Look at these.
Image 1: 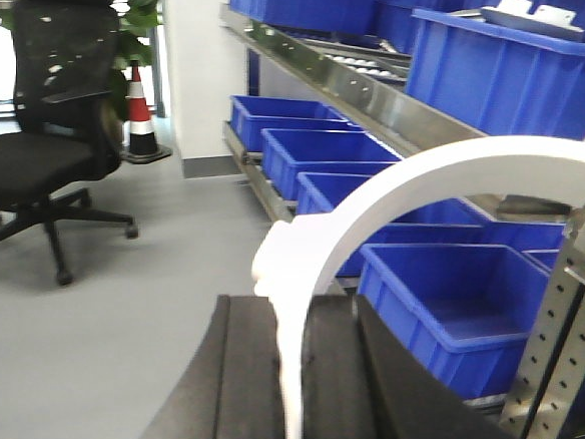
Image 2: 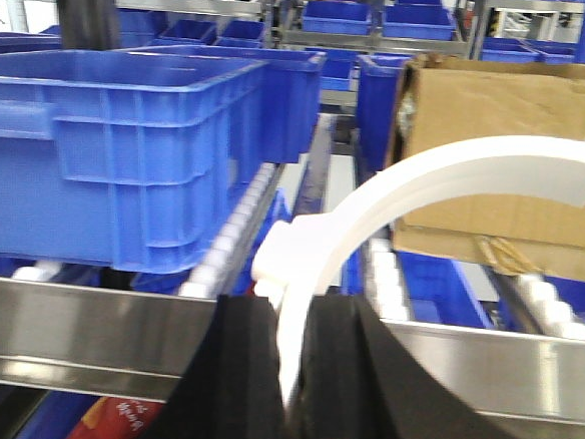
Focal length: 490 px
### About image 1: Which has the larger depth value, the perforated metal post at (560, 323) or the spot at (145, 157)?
spot at (145, 157)

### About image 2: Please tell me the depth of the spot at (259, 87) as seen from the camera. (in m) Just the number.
0.76

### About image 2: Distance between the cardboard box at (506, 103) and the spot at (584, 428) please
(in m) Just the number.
0.28

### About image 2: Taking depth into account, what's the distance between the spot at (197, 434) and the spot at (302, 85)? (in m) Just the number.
0.76

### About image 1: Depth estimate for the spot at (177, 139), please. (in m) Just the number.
2.68

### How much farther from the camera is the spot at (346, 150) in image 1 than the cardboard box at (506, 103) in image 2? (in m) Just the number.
1.58

